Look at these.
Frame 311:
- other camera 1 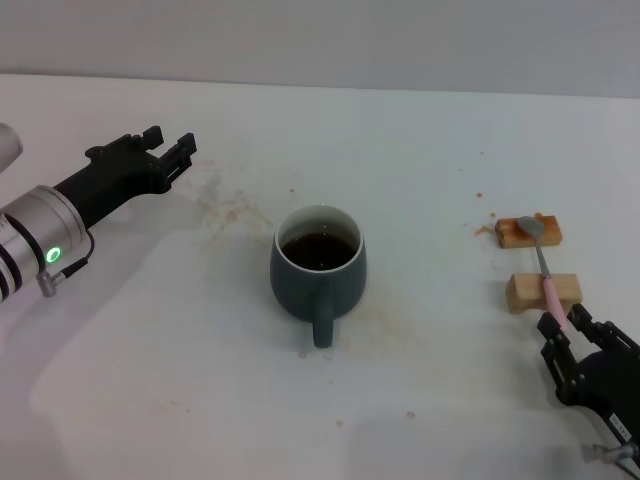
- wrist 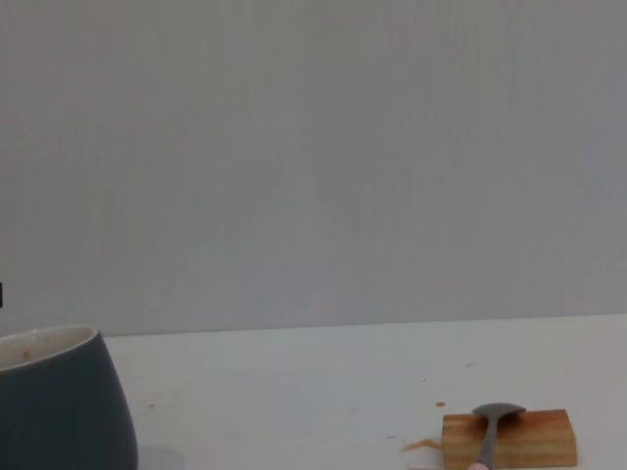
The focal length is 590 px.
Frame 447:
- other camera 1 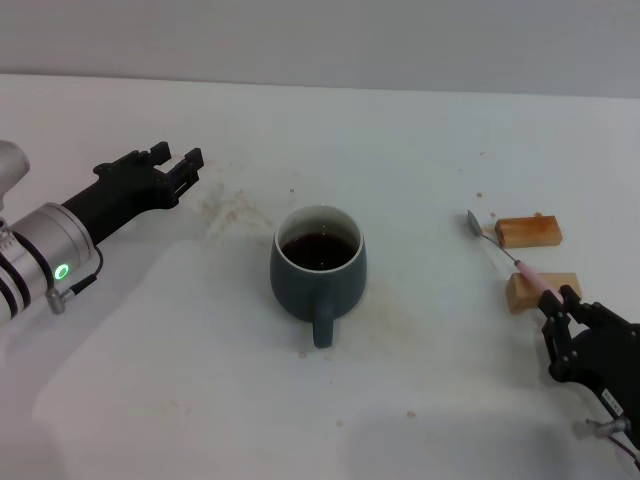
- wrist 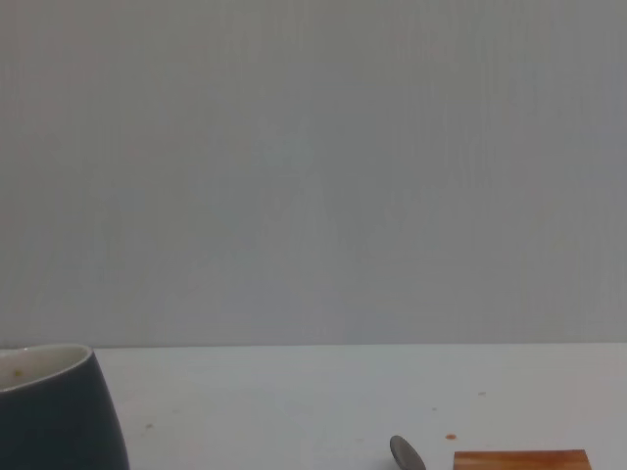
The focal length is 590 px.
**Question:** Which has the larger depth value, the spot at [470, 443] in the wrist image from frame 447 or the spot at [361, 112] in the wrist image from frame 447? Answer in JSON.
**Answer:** {"estimate": "spot at [361, 112] in the wrist image from frame 447"}

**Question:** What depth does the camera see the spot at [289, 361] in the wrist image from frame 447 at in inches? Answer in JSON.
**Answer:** {"estimate_in": 20.8}

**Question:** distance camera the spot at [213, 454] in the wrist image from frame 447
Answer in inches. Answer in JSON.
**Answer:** {"estimate_in": 14.5}

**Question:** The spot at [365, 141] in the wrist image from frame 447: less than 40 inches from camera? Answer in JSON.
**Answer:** {"estimate": true}

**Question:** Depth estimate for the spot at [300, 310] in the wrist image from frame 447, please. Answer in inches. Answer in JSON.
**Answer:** {"estimate_in": 22.0}

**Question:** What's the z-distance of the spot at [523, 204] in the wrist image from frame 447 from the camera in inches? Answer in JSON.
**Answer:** {"estimate_in": 19.1}

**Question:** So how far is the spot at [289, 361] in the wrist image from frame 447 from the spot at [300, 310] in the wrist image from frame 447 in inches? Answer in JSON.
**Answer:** {"estimate_in": 2.1}

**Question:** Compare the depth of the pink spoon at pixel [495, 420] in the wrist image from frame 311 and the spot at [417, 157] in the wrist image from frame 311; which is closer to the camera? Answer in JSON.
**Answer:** {"estimate": "pink spoon at pixel [495, 420] in the wrist image from frame 311"}

